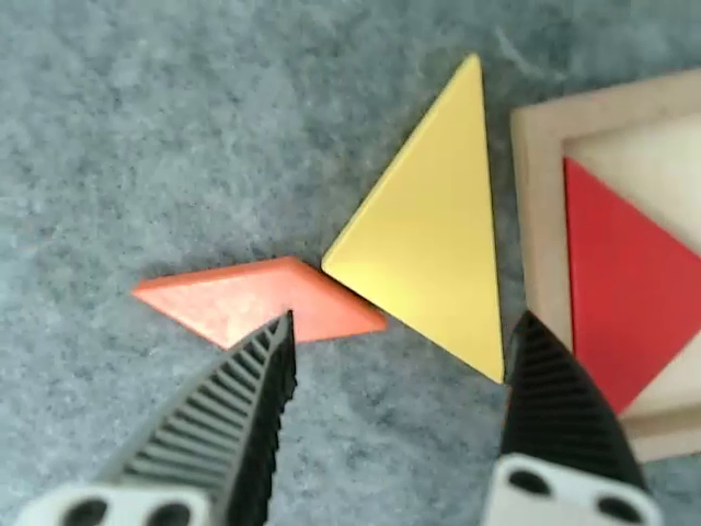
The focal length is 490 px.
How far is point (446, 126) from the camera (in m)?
0.127
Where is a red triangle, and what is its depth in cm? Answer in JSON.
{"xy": [633, 276], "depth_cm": 14.3}
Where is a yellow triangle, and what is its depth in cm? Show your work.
Position in the image: (414, 251)
Edges: (345, 229), (491, 218)
Span in pixels = √((491 − 345)² + (229 − 218)²) = 146 px
Real span ≈ 4.1 cm
Distance from the camera = focal length × real span ÷ span in pixels = 490 × 4.1 ÷ 146 = 13.8 cm
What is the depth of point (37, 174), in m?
0.136
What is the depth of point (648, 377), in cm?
15.6
